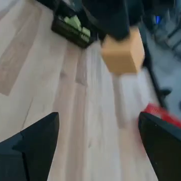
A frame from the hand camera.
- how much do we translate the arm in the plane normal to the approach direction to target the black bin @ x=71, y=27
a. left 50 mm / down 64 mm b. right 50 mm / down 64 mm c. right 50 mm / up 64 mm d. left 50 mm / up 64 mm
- d
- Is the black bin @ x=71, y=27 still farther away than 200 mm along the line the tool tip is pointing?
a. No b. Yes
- b
